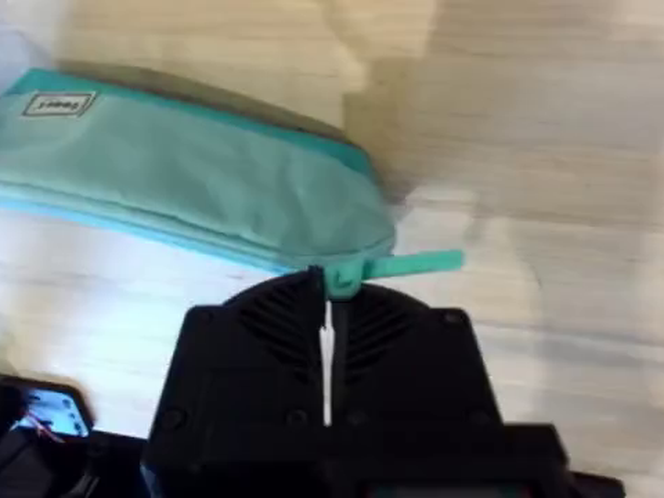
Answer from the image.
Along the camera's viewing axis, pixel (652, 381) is 36.5 cm out.
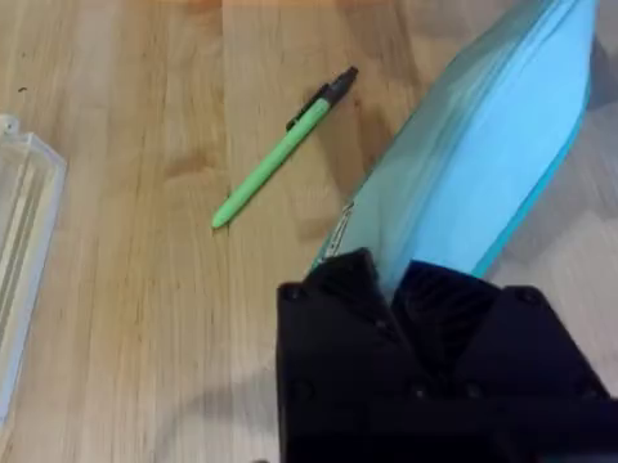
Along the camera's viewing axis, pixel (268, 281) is 28.6 cm out.
